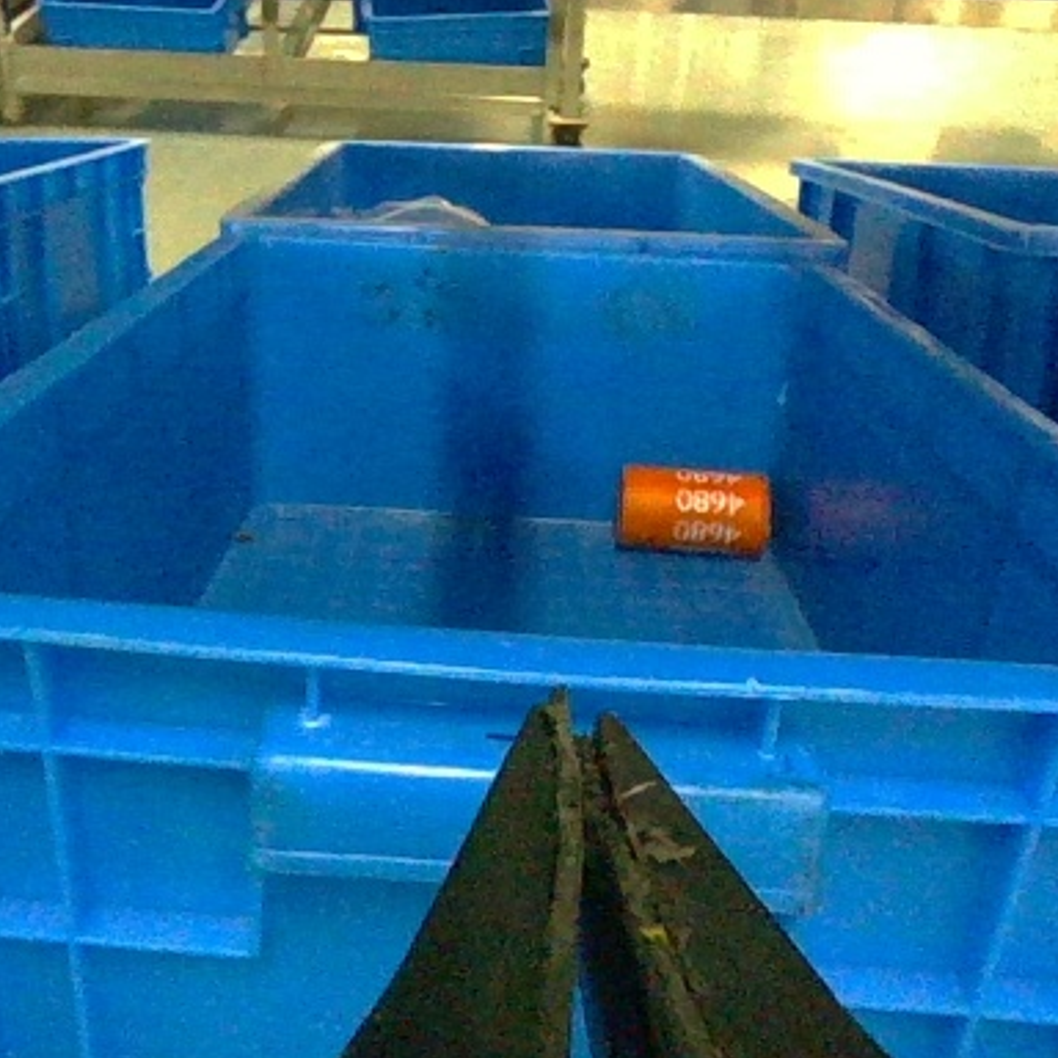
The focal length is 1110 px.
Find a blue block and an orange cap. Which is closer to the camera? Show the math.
Blue block: at (50, 230), depth: about 82.0 cm
Orange cap: at (676, 508), depth: about 58.4 cm
Depths: 58.4 < 82.0
Answer: orange cap
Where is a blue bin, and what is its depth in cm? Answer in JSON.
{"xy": [971, 252], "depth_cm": 67.9}
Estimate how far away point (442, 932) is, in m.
0.070
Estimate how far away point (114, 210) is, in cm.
94.9
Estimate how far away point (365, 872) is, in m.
0.204
